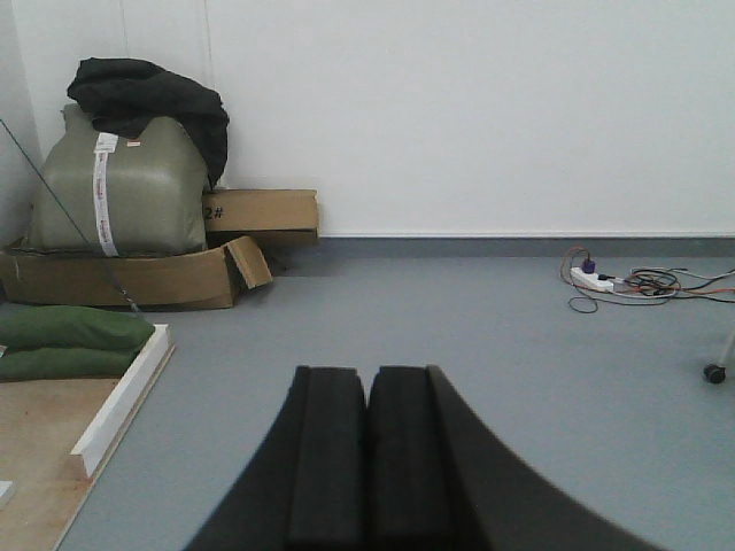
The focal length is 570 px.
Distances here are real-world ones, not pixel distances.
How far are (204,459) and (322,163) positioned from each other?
58.68 inches

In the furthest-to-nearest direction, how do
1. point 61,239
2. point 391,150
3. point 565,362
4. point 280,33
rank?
point 391,150 → point 280,33 → point 61,239 → point 565,362

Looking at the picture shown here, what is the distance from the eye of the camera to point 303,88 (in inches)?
96.91

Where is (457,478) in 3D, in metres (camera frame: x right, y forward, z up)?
(0.014, 0.091, -0.035)

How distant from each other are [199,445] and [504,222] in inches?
68.53

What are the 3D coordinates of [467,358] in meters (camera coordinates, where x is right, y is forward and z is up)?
(0.331, 1.877, -0.336)

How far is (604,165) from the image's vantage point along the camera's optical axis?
8.467 feet

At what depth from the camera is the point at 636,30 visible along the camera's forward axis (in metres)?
2.38

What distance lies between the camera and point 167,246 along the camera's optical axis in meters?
2.07

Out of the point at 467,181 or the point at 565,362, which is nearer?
the point at 565,362

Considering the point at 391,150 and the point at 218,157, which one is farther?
the point at 391,150

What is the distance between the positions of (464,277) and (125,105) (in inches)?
60.71

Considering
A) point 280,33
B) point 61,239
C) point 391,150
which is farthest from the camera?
point 391,150

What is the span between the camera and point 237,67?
2.43 metres

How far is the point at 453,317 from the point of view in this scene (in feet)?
7.08

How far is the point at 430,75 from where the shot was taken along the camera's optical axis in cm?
244.0

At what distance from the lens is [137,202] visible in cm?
205.4

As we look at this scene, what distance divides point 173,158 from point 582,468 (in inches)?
67.40

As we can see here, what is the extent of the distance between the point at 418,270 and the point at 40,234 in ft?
4.92

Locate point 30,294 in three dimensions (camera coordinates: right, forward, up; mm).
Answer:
(-1283, 2191, -144)

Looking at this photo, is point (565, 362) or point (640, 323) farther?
point (640, 323)

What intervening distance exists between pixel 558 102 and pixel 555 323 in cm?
99.1

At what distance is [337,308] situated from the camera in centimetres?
223.0
